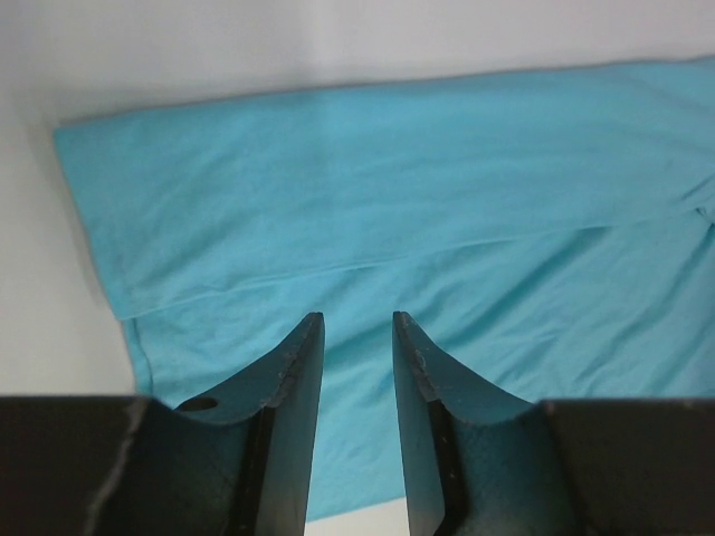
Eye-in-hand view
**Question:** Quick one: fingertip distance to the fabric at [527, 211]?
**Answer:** 18.2 centimeters

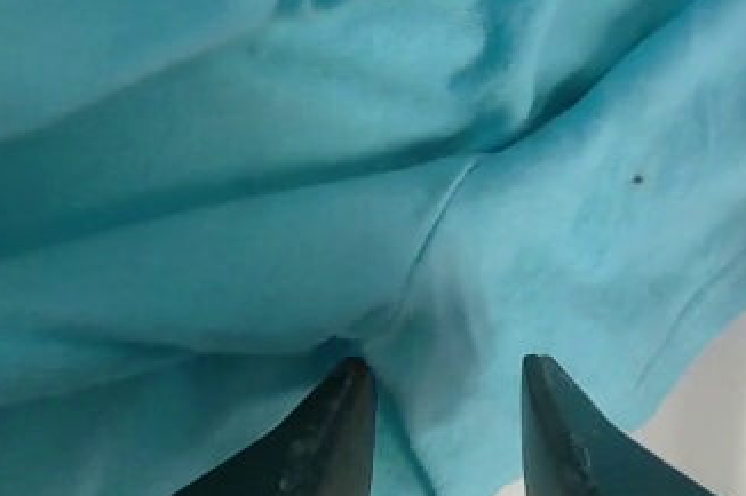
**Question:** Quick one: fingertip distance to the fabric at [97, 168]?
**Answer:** 6.7 centimeters

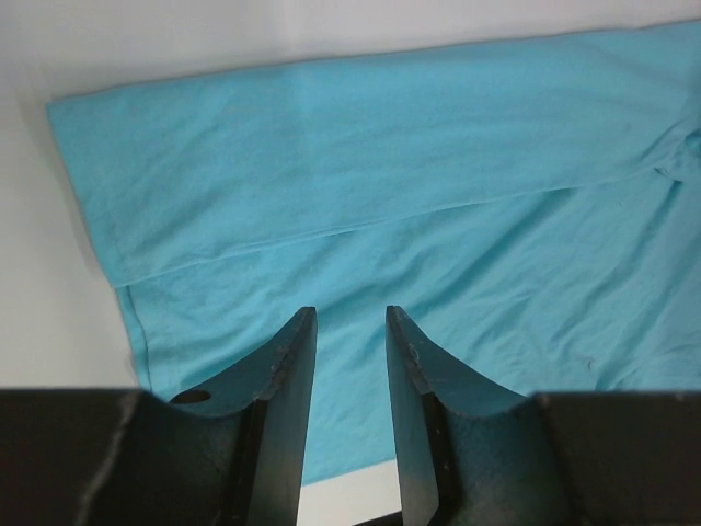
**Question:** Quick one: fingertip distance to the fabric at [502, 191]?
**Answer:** 19.6 centimeters

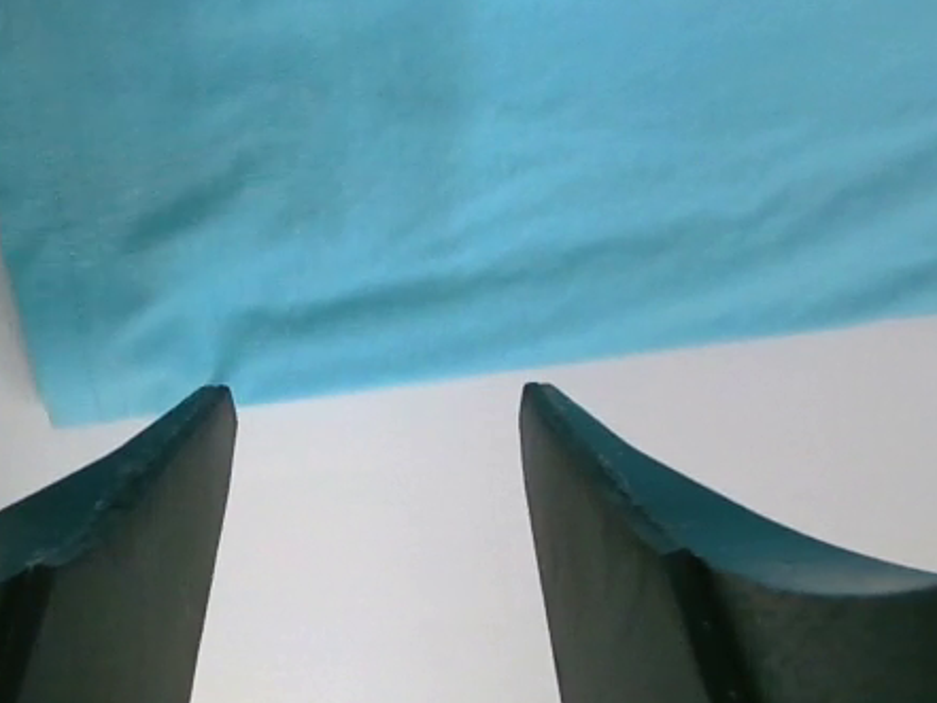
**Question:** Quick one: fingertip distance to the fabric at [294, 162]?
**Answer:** 6.0 centimeters

